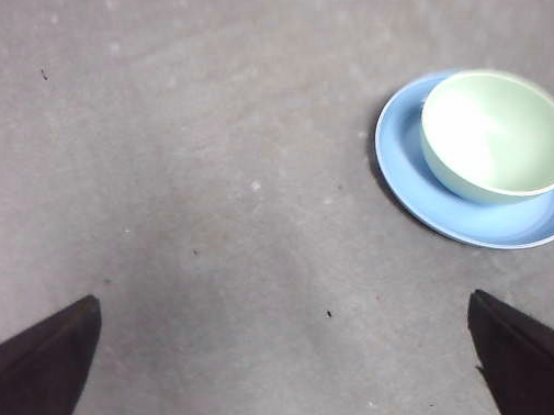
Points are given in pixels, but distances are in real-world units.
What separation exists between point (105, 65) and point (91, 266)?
22.8 centimetres

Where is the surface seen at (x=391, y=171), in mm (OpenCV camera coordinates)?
(106, -33, 461)

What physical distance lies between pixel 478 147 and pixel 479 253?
116 millimetres

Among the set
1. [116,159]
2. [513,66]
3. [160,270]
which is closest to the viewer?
[160,270]

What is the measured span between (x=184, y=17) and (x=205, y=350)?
0.378m

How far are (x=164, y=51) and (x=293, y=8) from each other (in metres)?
0.164

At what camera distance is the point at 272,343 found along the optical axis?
0.392 metres

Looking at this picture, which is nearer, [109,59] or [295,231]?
[295,231]

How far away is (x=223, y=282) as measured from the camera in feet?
1.362

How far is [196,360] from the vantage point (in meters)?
0.384

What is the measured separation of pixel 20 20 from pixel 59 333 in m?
0.558

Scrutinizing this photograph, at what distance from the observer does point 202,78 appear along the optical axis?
0.524 m

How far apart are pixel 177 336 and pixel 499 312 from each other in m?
0.321

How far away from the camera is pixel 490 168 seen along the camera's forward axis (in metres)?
0.481

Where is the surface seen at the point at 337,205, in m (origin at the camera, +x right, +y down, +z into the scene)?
(0.055, -0.002, 0.456)

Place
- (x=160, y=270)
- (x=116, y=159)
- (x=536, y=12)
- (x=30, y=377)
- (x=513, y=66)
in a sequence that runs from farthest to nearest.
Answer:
(x=536, y=12) > (x=513, y=66) > (x=116, y=159) > (x=160, y=270) > (x=30, y=377)

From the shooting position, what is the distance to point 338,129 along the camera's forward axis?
50.0 centimetres

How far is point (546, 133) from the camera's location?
45.4 centimetres

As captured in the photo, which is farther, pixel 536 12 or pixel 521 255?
pixel 536 12

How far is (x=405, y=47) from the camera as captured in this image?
1.844 feet

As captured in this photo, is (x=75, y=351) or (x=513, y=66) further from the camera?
(x=513, y=66)

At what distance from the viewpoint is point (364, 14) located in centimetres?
58.4

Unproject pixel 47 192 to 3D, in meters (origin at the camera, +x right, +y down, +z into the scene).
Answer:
(-0.203, -0.013, 0.448)
